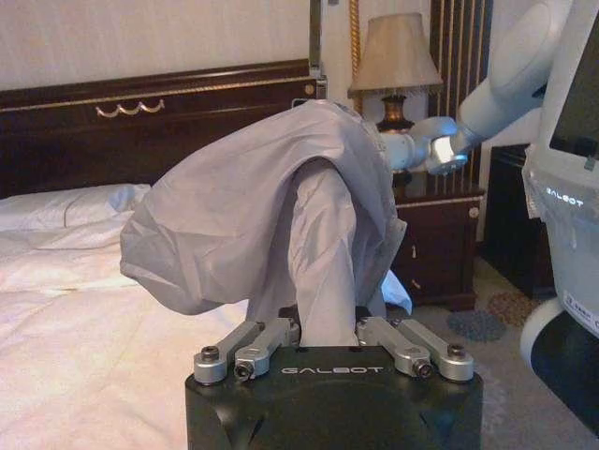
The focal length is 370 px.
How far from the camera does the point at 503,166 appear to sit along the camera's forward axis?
6.505 ft

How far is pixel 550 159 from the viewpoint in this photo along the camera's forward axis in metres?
0.368

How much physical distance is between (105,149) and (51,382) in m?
1.539

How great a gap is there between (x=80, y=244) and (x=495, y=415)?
1.527 meters

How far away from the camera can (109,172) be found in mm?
1988

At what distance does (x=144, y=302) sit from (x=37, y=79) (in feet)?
5.260

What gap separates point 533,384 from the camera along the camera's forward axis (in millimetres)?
1384

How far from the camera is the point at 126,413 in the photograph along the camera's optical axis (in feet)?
2.039

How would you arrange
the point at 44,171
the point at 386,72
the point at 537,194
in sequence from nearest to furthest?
the point at 537,194
the point at 386,72
the point at 44,171

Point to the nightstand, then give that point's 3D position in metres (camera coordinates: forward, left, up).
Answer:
(441, 245), at (1.696, -0.644, -0.070)

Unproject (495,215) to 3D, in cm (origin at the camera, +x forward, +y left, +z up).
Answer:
(208.6, -110.3, 8.4)

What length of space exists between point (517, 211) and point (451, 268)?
1.684 feet

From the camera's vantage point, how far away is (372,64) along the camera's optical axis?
5.278 feet

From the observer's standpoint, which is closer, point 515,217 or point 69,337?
point 69,337

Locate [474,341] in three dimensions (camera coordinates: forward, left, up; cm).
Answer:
(161.8, -76.2, -49.2)

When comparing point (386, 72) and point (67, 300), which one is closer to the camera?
point (67, 300)

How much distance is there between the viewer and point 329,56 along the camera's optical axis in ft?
6.153

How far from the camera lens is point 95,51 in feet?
5.955
